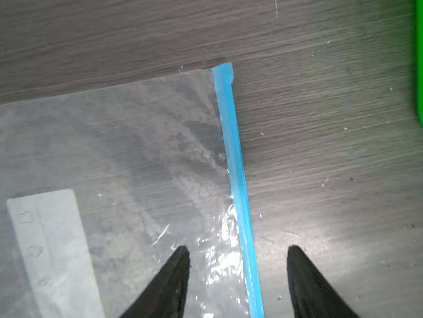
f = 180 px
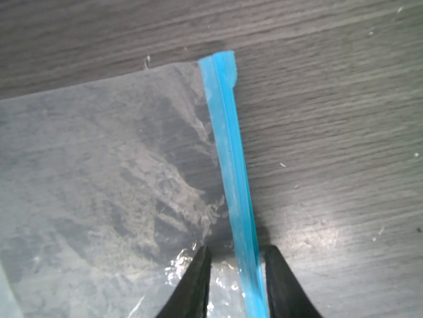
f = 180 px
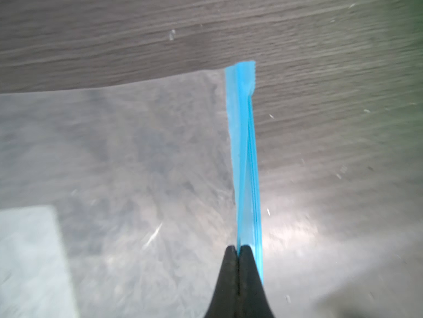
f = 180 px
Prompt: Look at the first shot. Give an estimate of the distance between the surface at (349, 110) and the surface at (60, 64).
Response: about 0.212 m

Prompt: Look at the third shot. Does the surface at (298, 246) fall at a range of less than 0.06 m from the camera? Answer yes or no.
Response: no

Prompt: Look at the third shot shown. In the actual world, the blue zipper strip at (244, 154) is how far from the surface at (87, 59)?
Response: about 0.103 m

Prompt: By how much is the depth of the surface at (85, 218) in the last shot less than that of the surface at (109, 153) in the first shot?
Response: 0.021 m

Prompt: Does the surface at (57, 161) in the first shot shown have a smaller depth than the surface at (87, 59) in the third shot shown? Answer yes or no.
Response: no

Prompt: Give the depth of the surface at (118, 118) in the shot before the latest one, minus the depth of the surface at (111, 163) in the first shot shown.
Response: -0.062 m

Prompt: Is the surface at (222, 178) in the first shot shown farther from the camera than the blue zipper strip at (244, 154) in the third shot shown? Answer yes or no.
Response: yes

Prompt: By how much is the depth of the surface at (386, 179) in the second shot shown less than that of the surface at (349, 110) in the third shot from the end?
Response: 0.047 m

